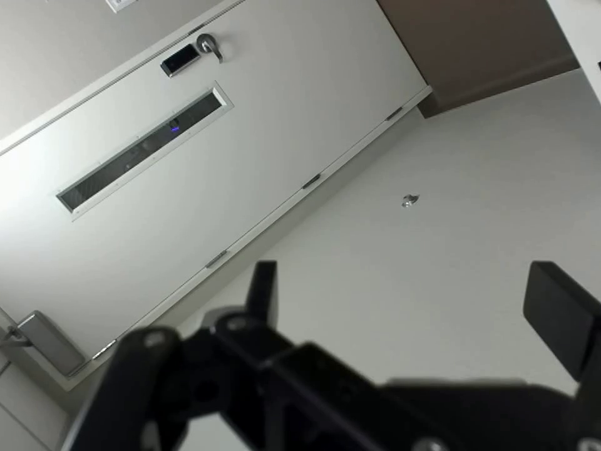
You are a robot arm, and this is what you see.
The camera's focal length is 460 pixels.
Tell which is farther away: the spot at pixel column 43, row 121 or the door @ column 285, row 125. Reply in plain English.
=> the door @ column 285, row 125
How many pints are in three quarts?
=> There are six pints in three quarts.
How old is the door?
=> I can't tell the door's age from a photo.
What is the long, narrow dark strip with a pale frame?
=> It's a narrow window set in the door.
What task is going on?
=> No clear task is visible; the gripper is just open and empty, with a door and wall in view.
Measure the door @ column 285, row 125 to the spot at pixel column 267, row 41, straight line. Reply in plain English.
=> 0.45 m or so.
